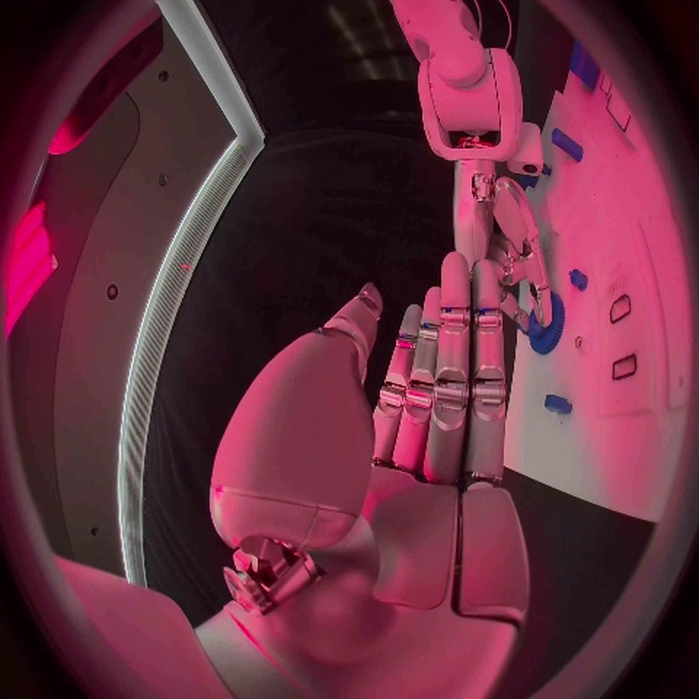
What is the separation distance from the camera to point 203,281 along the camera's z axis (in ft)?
3.305

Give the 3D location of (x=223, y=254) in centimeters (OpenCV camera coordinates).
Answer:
(-77.7, -46.6, 98.7)

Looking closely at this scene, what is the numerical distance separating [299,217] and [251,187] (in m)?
0.601

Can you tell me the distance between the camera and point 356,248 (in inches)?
28.57

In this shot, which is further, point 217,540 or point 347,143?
point 347,143

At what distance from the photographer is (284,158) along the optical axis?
100.7cm

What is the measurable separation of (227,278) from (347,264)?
0.694 m

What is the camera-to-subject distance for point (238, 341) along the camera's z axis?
821 mm

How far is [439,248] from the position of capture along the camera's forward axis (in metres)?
0.630

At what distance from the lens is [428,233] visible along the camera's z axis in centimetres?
65.1

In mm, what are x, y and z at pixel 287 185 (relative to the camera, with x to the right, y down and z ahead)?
(-364, -742, 929)

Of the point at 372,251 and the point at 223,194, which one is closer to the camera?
the point at 372,251

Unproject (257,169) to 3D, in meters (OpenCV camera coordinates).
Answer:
(-0.681, -1.034, 1.086)

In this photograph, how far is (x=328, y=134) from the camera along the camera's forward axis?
0.931 m

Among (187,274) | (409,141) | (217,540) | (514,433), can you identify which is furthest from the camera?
(187,274)

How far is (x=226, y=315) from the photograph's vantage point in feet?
2.882

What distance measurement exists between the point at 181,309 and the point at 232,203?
2.273 feet

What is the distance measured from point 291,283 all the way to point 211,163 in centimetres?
114.1

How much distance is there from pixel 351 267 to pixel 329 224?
0.711 feet

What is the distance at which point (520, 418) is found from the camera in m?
0.199

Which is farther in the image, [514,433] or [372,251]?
[372,251]

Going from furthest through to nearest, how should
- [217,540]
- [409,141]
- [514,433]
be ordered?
[409,141] → [217,540] → [514,433]

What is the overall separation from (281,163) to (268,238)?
1.697 feet
